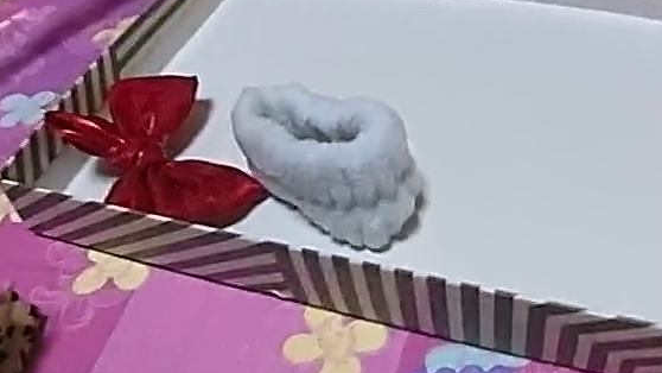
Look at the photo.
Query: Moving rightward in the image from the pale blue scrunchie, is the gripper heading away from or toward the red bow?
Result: away from
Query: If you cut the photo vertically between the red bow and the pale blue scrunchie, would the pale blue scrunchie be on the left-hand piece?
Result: no
